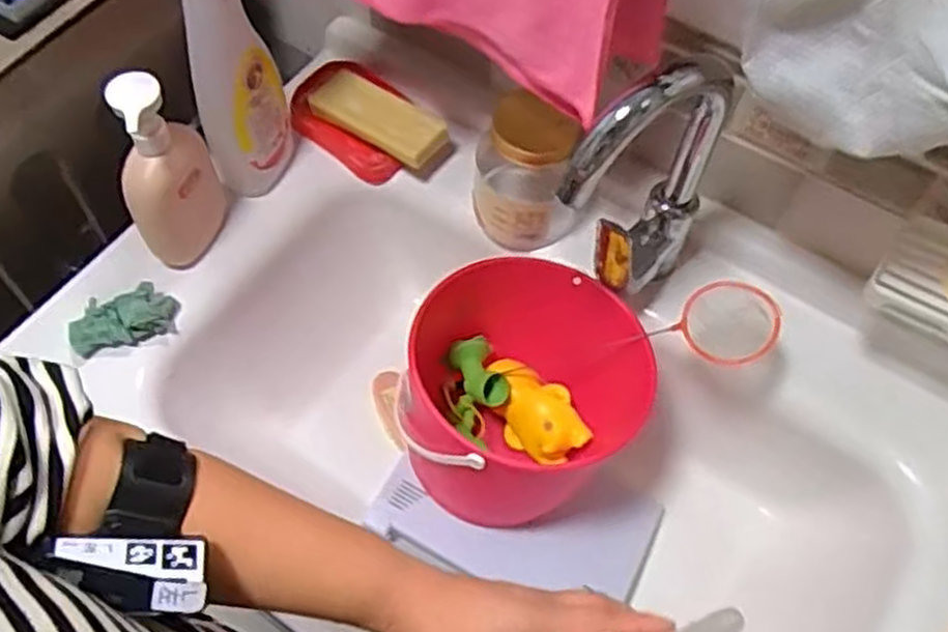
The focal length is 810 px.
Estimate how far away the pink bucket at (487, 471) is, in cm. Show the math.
Edge pixels: (521, 256), (521, 527)
Physical span ≈ 22.5 cm
Span in the image = 527 − 256 = 271 px
Depth = focal length × physical span / span in the image = 810 × 22.5 / 271 = 67.3 cm
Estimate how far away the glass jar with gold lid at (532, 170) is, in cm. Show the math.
Edge pixels: (528, 92), (515, 252)
Physical span ≈ 13.9 cm
Span in the image = √((528 − 515)² + (252 − 92)²) = 161 px
Depth = focal length × physical span / span in the image = 810 × 13.9 / 161 = 69.9 cm
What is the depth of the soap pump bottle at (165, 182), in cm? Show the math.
Edge pixels: (118, 74), (200, 260)
Physical span ≈ 16.3 cm
Span in the image = √((200 − 118)² + (260 − 74)²) = 203 px
Depth = focal length × physical span / span in the image = 810 × 16.3 / 203 = 65.0 cm
